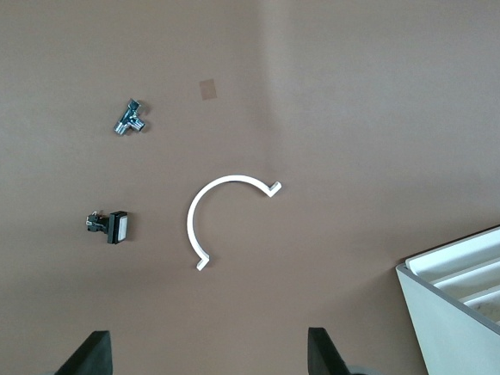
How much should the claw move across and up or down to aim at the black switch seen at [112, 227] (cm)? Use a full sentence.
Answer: To line the gripper up with the black switch seen at [112, 227], it should move 18.5cm to the left and 0.1cm up.
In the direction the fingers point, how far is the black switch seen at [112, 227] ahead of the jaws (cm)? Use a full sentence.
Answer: Ignoring sideways offset, the black switch seen at [112, 227] is ahead of the fingertips along the gripper's axis by 37.5cm.
